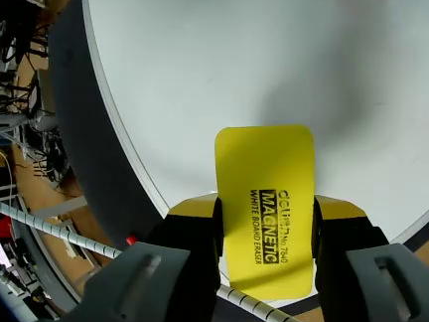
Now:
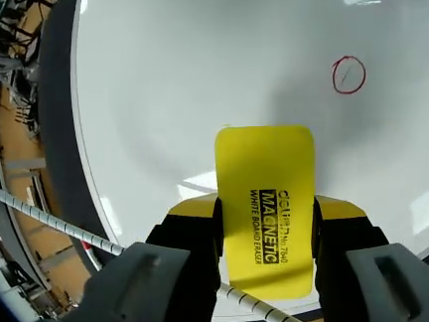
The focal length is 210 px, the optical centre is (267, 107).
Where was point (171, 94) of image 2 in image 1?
[222, 28]
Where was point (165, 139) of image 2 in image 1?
[226, 71]
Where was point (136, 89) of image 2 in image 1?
[180, 38]
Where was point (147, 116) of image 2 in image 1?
[199, 57]
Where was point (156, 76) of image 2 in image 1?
[200, 18]
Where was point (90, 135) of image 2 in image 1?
[130, 109]
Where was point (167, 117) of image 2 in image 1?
[223, 49]
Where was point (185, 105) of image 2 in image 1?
[240, 32]
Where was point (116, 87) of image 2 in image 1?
[155, 46]
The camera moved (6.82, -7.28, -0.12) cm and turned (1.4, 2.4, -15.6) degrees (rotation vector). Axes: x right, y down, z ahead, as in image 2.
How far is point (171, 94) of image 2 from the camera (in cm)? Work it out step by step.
In image 1: (222, 28)
Lens distortion: too large to triangulate
Estimated depth ≈ 20.0 cm
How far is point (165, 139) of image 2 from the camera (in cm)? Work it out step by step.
In image 1: (226, 71)
Lens distortion: too large to triangulate
Estimated depth ≈ 19.7 cm
